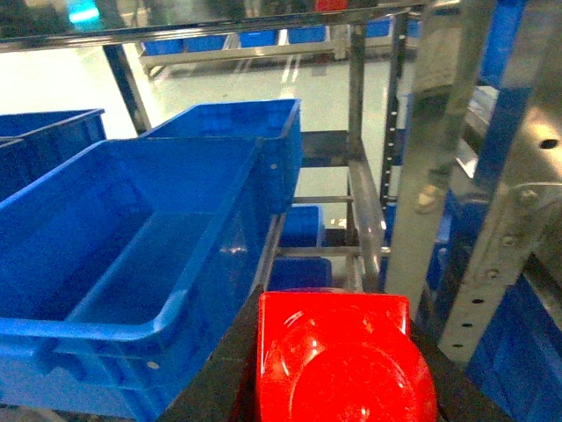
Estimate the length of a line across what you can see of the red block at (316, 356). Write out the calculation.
Real span ≈ 3.0 cm
Edges: (257, 356), (421, 356)
Apparent span = 421 − 257 = 164 px
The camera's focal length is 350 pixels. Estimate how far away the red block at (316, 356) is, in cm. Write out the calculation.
Depth = focal length × real span / apparent span = 350 × 3.0 / 164 = 6.4 cm
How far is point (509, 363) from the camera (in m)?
0.47
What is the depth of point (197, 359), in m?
0.34
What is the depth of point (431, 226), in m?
0.29
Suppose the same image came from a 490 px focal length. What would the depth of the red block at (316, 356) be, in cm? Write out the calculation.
Depth = focal length × real span / apparent span = 490 × 3.0 / 164 = 9.0 cm
